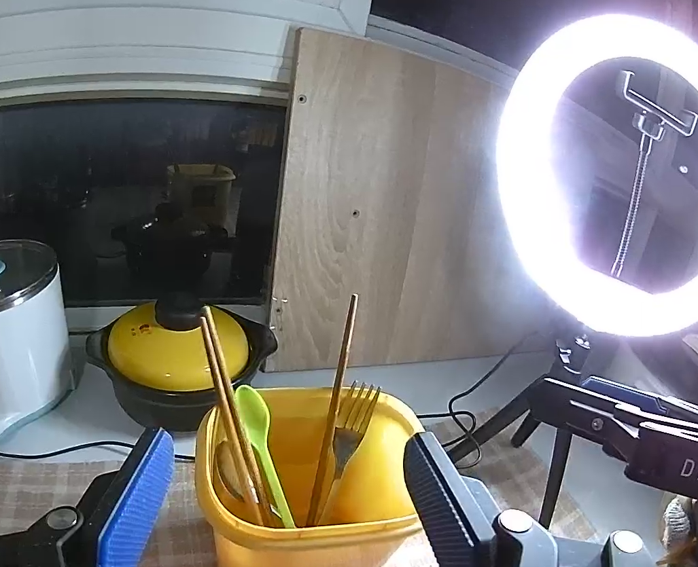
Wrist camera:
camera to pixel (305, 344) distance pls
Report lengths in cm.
51.8cm
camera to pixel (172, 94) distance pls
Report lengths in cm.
41.6cm
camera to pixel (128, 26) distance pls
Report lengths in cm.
32.9cm
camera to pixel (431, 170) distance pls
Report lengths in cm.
50.6cm
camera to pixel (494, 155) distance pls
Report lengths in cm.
53.8cm
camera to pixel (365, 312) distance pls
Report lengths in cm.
53.7cm
